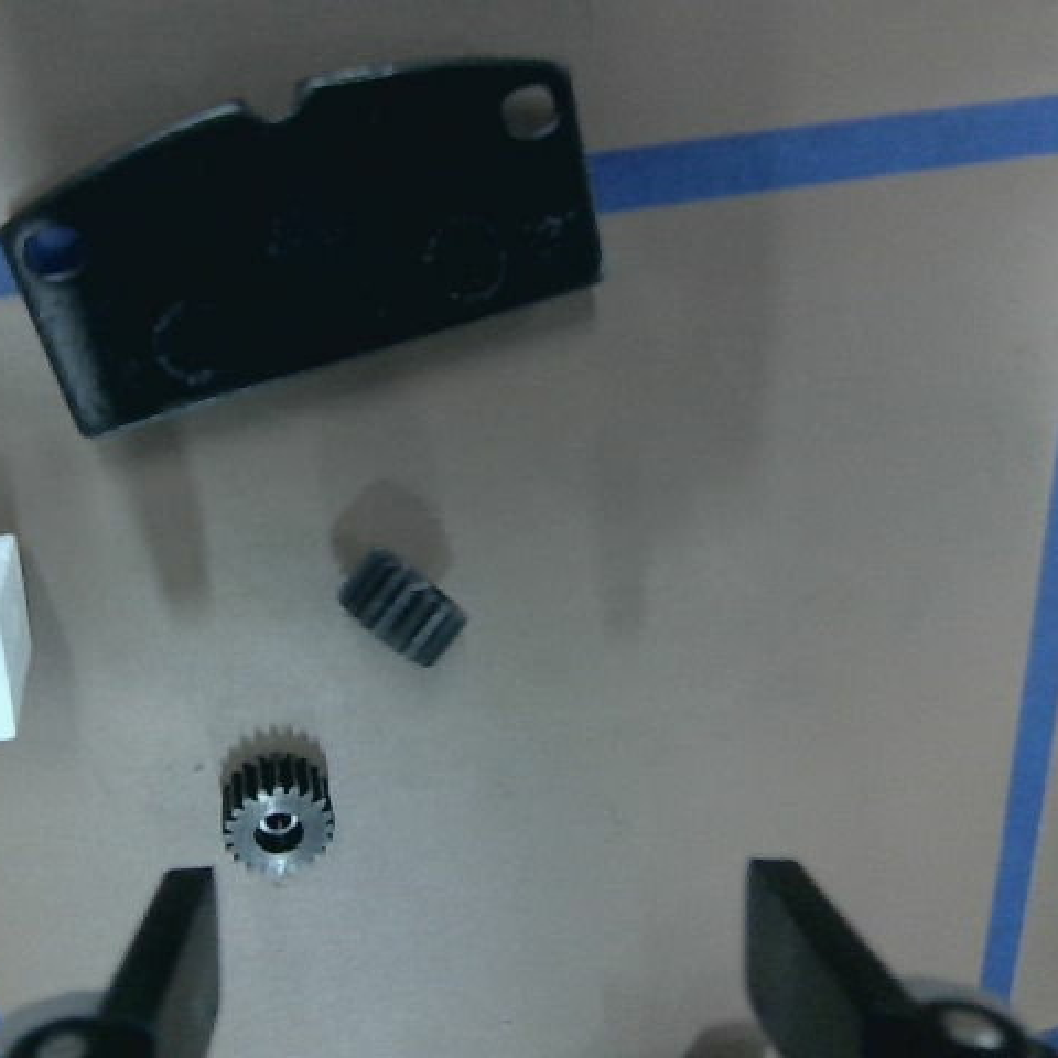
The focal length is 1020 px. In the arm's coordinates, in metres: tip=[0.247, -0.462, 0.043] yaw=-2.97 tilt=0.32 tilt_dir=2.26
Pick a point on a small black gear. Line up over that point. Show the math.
Small black gear: at (276, 810)
Going straight down, the gripper lands at: (420, 728)
Offset right in the image: about -0.030 m
Offset up in the image: about -0.009 m
Image right, in the arm's axes = (cos(yaw), sin(yaw)) = (cos(-2.97), sin(-2.97)) = (-0.985, -0.171)
Image up, in the arm's axes = (-sin(yaw), cos(yaw)) = (0.171, -0.985)
Move = offset right * image right + offset up * image up = -0.030 * (-0.985, -0.171) + (-0.009) * (0.171, -0.985) = (0.028, 0.014) m
Target = tip + move = (0.247, -0.462) + (0.028, 0.014) = (0.275, -0.448) m
Distance to move = sqrt(0.028^2 + 0.014^2) = 0.031 m
Lined up to begin with (within 0.02 m)? 0.031 >= 0.02, so no
